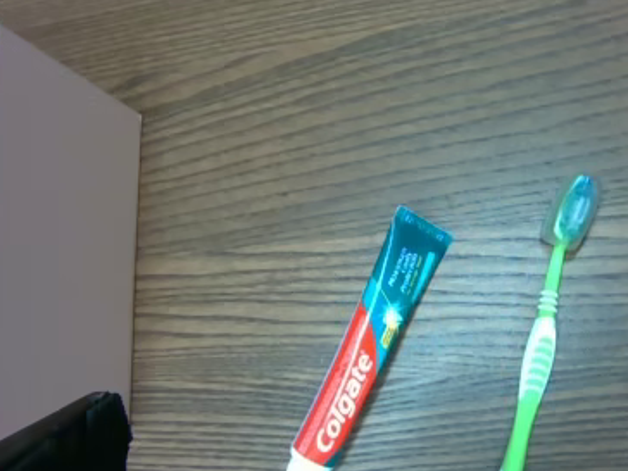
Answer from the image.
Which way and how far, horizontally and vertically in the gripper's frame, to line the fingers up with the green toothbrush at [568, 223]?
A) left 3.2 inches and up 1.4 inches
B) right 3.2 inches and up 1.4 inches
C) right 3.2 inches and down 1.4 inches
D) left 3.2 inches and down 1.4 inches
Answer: C) right 3.2 inches and down 1.4 inches
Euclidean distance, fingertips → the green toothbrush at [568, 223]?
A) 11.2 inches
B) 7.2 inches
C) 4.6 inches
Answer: B) 7.2 inches
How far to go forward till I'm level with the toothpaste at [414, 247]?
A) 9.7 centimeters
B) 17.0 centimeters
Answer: B) 17.0 centimeters
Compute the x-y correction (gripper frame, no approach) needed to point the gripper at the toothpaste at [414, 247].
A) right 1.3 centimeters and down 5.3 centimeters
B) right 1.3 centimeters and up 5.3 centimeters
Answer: A) right 1.3 centimeters and down 5.3 centimeters
